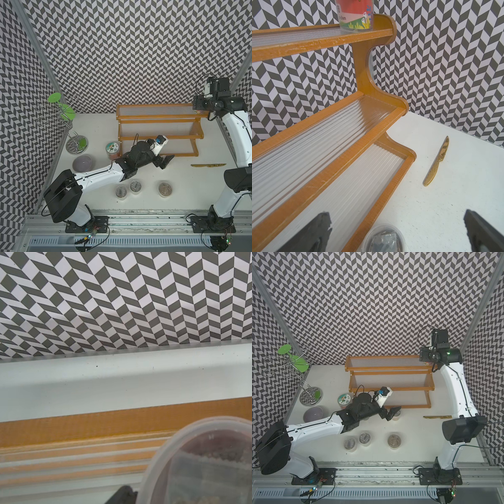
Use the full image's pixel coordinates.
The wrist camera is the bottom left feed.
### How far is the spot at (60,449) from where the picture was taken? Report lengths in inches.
7 in

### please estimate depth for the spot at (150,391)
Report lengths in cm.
50 cm

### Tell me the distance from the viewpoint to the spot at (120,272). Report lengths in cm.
37 cm

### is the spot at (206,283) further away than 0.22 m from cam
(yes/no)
yes

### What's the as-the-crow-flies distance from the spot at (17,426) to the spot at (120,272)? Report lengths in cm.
26 cm

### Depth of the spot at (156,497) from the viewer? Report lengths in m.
0.09 m

